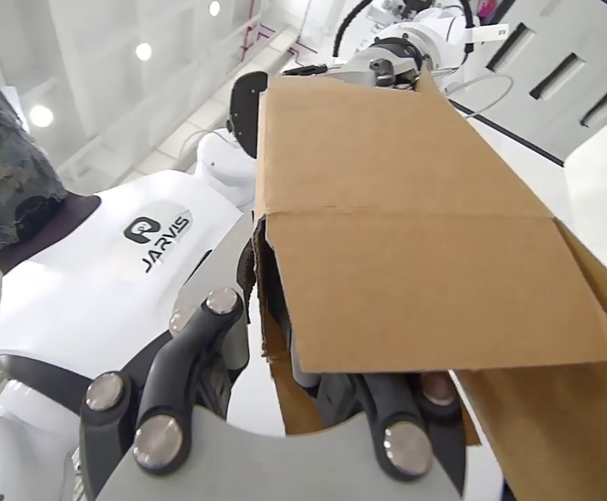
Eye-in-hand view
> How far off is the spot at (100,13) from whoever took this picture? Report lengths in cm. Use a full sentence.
The range from the camera to the spot at (100,13) is 351.9 centimetres.
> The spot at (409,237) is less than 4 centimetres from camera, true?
no
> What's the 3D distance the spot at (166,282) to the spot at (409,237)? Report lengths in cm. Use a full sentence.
A straight line from the spot at (166,282) to the spot at (409,237) would be 27.0 centimetres long.
